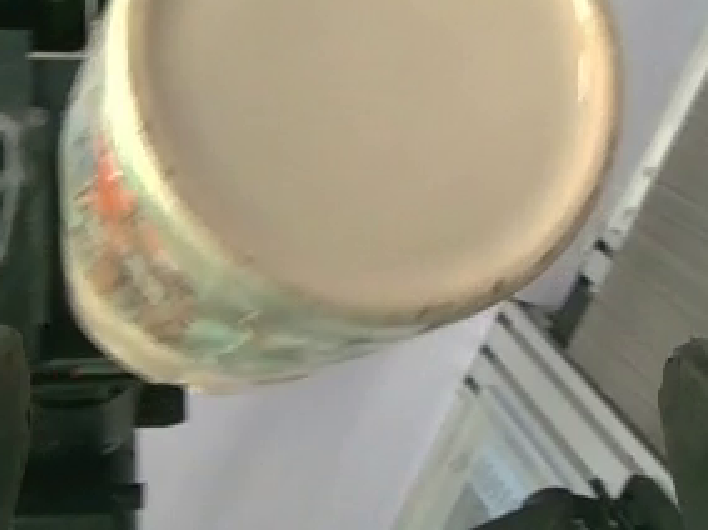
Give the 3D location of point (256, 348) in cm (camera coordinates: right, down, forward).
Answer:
(-1.4, 1.2, 15.4)

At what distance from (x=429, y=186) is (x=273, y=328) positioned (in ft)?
0.09

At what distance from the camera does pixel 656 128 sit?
29.79 inches

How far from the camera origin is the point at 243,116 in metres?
0.14

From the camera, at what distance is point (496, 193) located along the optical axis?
0.465 feet

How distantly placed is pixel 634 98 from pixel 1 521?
27.76 inches

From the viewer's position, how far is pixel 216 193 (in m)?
0.14

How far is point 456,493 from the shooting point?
0.86 metres

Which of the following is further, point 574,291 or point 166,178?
point 574,291

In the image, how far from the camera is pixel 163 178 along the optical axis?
0.444 ft

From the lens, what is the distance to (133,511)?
399 millimetres

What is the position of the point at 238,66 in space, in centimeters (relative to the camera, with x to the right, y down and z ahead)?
(-1.5, -2.6, 13.9)

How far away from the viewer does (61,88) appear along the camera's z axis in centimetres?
30.5

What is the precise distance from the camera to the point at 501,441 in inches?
32.10

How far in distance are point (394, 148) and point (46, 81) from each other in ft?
0.63

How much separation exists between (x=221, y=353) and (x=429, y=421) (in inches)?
29.43

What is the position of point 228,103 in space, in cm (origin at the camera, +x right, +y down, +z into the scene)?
(-1.6, -2.1, 13.8)

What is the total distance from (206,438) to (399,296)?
71.9cm

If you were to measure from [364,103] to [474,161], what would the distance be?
0.053 ft

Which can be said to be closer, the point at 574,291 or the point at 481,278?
the point at 481,278
